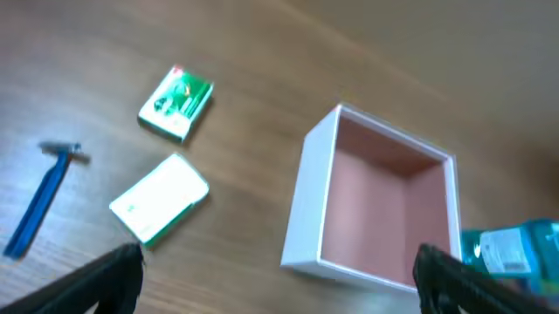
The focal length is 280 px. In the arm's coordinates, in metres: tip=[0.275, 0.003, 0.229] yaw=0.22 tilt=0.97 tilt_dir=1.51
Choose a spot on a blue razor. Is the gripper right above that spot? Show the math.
Blue razor: pixel (44, 201)
Going straight down, the gripper lands at: (191, 283)
Offset right in the picture ≈ -0.151 m
Offset up in the picture ≈ 0.069 m
Picture right, in the arm's axes = (cos(yaw), sin(yaw)) = (cos(0.22), sin(0.22)) = (0.976, 0.218)
Picture up, in the arm's axes = (-sin(yaw), cos(yaw)) = (-0.218, 0.976)
Move = offset right · picture right + offset up · picture up = -0.151 · (0.976, 0.218) + 0.069 · (-0.218, 0.976) = (-0.162, 0.034) m
Goal = tip + move = (0.275, 0.003) + (-0.162, 0.034) = (0.113, 0.037) m
Length of the move = √((-0.162)² + 0.034²) = 0.166 m
Lined up (within 0.02 m)? 0.166 ≥ 0.02, so no
